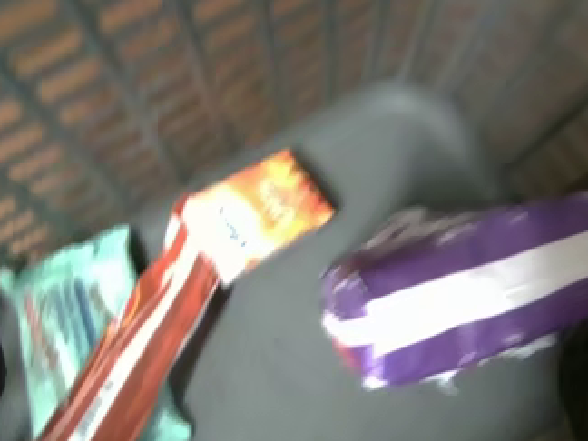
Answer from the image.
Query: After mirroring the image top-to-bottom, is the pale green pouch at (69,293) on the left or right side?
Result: left
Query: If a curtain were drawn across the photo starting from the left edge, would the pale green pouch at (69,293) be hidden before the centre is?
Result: yes
